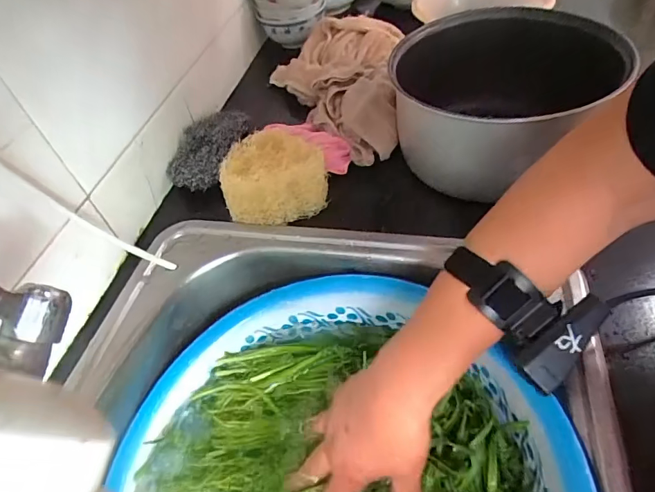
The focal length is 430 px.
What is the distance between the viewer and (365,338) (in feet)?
1.494

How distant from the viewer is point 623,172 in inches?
10.02

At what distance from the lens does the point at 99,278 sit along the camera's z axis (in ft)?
1.357

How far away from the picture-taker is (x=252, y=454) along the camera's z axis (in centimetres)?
39.2

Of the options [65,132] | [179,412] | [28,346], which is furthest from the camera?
[65,132]

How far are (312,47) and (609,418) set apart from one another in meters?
0.543

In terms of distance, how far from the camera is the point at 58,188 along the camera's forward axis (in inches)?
14.03

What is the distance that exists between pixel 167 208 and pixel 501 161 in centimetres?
36.2

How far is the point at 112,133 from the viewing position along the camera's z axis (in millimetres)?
1171

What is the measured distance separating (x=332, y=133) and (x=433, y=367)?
287mm

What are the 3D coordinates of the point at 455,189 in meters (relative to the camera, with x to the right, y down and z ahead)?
(0.129, -0.057, 0.433)

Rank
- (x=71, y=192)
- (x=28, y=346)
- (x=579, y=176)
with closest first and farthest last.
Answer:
1. (x=28, y=346)
2. (x=579, y=176)
3. (x=71, y=192)

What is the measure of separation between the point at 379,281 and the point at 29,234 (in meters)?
0.296

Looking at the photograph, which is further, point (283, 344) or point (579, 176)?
point (283, 344)

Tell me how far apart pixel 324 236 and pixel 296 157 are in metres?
0.084

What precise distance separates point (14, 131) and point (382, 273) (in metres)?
0.324

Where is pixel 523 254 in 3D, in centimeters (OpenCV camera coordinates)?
(12.9, 0.5, 28.5)

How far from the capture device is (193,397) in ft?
1.357

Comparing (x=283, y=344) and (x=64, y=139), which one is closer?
(x=283, y=344)

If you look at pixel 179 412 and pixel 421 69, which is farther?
pixel 421 69

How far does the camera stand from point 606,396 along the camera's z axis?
0.290m

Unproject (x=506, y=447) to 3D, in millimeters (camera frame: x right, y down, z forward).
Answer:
(136, 153, 332)

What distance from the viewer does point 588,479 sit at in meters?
0.263
